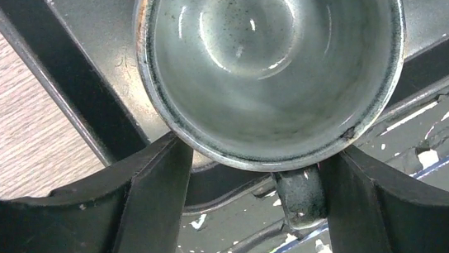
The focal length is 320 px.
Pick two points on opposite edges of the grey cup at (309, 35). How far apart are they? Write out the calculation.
Physical size ≈ 8.2 cm
Edges: (136, 35), (404, 35)
Size in pixels = 404 − 136 = 268 px
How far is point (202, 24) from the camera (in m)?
0.156
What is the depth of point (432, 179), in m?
0.217
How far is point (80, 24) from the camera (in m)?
0.165
